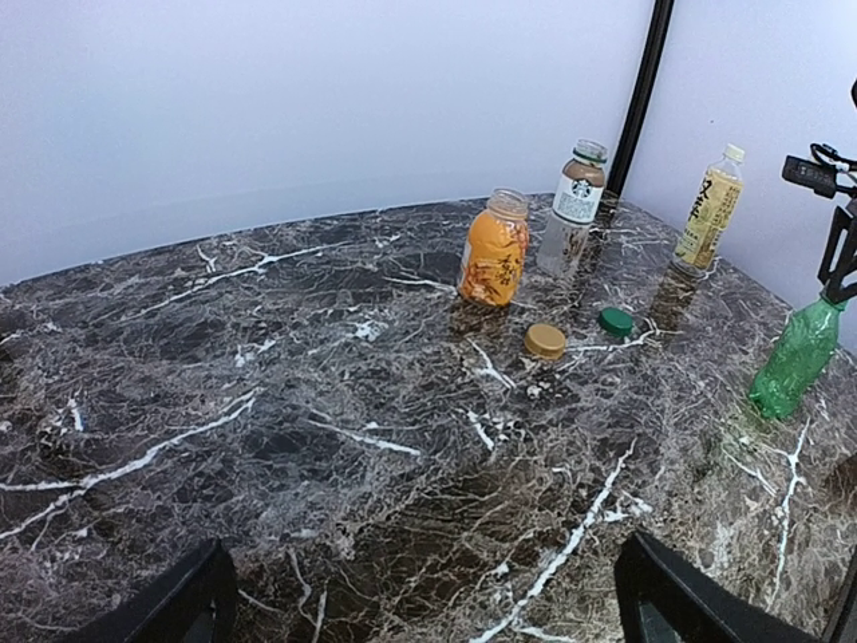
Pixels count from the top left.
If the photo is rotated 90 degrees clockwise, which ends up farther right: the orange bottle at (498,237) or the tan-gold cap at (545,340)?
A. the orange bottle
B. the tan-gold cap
A. the orange bottle
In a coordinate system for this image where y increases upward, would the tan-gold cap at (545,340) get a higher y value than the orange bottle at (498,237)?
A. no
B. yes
A. no
